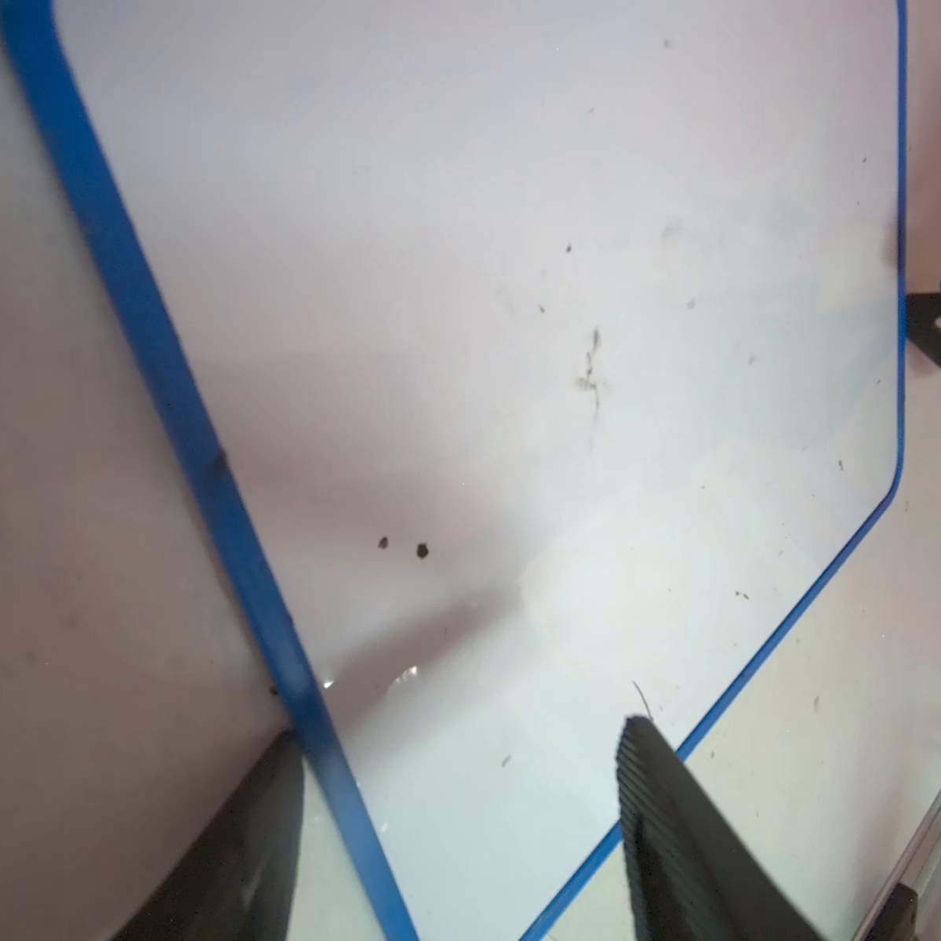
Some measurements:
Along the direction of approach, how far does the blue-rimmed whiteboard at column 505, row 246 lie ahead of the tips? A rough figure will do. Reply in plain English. The gripper's remaining advance to be level with the blue-rimmed whiteboard at column 505, row 246 is 5 centimeters.
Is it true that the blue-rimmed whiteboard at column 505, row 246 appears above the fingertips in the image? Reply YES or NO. YES.
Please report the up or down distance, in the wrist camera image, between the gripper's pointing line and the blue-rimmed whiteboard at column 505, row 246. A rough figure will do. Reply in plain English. Aligning the fingers with the blue-rimmed whiteboard at column 505, row 246, as seen in the wrist camera, takes a vertical move of 8 centimeters up.
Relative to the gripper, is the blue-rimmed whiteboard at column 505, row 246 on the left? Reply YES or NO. NO
